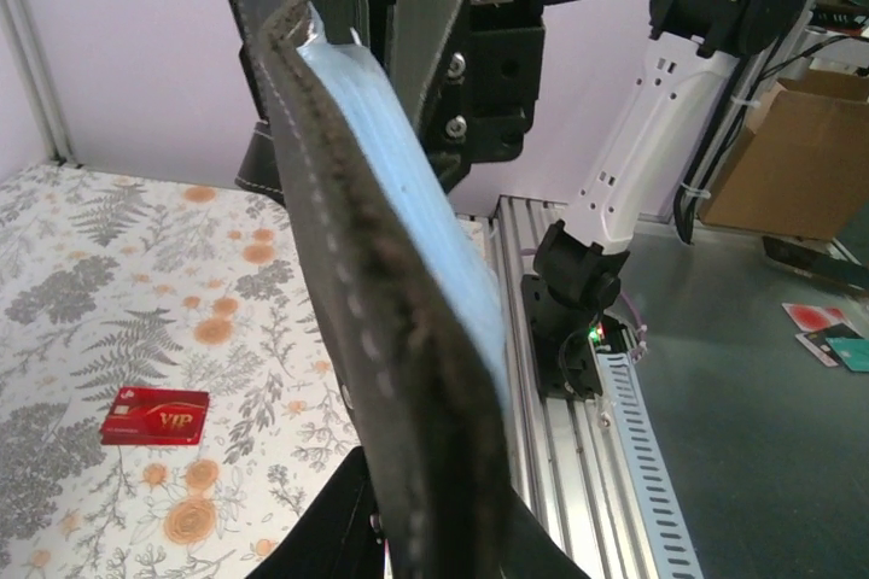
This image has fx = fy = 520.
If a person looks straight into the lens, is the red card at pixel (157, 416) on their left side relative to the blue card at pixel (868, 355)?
no
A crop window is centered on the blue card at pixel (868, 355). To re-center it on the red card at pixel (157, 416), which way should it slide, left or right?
left
